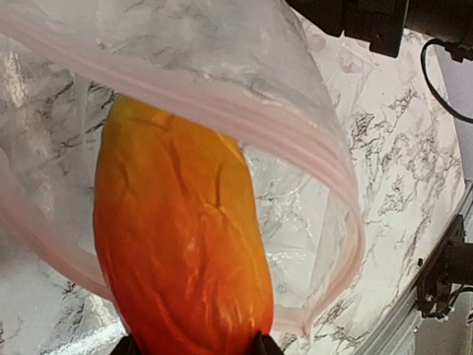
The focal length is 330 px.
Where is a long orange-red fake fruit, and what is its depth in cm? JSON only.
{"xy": [181, 254], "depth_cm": 7.7}
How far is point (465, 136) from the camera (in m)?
0.464
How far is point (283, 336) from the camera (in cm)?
23.3
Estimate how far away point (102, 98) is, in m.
0.178
